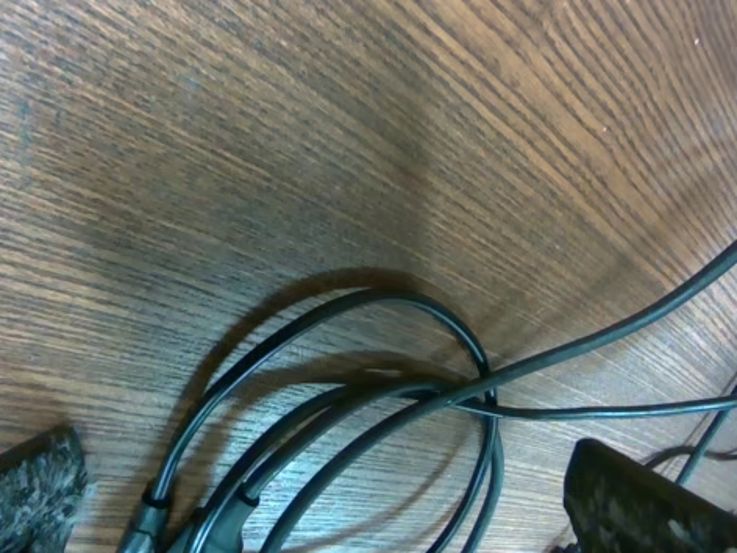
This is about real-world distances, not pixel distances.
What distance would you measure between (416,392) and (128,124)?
9.6 cm

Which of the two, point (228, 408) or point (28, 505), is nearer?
point (28, 505)

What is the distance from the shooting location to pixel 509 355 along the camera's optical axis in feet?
0.51

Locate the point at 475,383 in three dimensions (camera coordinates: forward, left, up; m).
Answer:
(0.146, -0.030, -0.030)

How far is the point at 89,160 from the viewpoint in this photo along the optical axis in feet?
0.25

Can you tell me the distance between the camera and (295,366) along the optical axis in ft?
0.38

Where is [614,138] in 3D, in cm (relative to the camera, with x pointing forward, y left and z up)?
(13.5, -6.3, 3.6)

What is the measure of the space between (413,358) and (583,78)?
0.256 ft

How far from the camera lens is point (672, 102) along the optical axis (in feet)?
0.46

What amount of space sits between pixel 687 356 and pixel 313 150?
199 mm

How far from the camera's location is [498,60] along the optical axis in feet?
0.35

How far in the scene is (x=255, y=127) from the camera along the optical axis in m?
0.09

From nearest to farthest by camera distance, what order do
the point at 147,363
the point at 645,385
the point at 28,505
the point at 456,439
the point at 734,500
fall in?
the point at 28,505 < the point at 147,363 < the point at 456,439 < the point at 645,385 < the point at 734,500

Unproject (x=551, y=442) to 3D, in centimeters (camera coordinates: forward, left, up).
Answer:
(19.4, -6.9, -6.3)

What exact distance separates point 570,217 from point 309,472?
97mm

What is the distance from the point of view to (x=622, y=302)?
174 millimetres

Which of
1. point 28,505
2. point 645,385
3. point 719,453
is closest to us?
point 28,505

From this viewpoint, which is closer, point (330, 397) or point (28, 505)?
point (28, 505)

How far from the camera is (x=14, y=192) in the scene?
0.07 metres

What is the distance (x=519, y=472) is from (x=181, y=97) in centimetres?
17.5

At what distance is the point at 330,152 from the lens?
0.10 metres

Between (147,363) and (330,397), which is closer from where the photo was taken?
(147,363)

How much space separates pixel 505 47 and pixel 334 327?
6.9 cm
